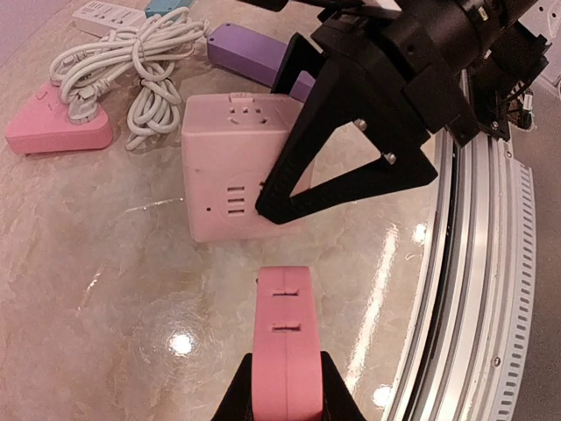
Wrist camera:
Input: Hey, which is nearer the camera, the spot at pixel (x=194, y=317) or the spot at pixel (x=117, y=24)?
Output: The spot at pixel (x=194, y=317)
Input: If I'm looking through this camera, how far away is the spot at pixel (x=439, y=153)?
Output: 13.4 inches
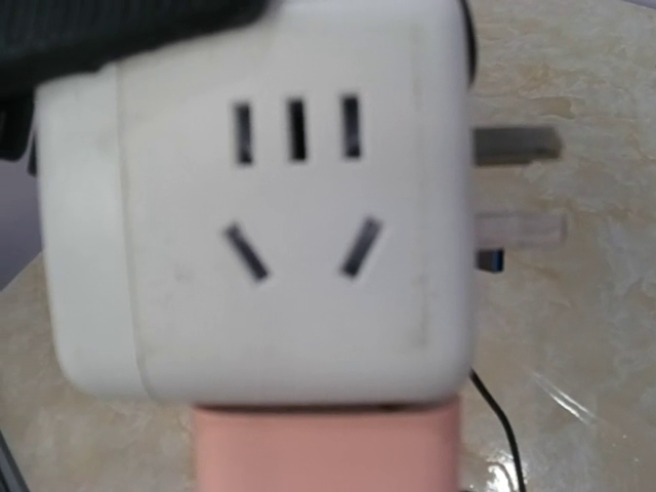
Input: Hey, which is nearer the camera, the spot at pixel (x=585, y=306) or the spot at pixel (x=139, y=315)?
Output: The spot at pixel (x=139, y=315)
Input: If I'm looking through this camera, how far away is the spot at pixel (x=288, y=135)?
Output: 2.3 inches
